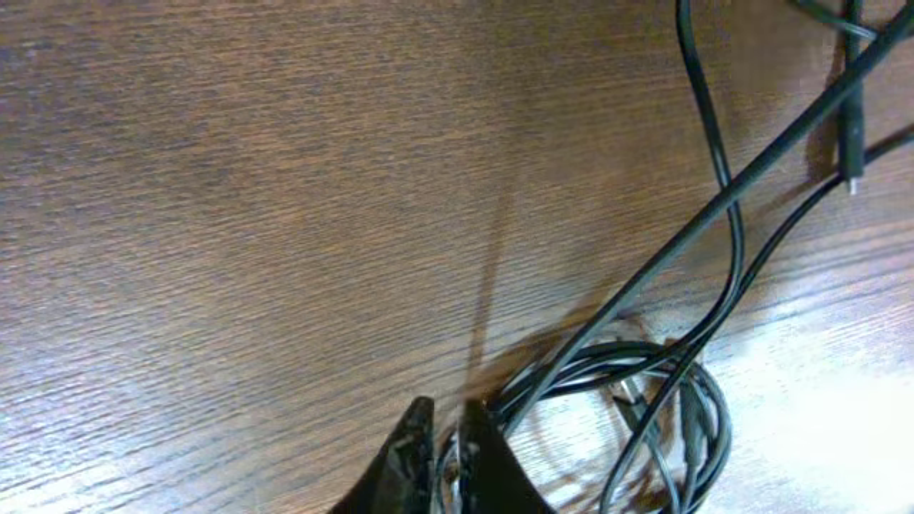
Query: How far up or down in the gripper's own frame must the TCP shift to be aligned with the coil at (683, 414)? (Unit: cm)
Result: 8 cm down.
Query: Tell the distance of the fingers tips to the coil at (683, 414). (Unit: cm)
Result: About 15 cm.
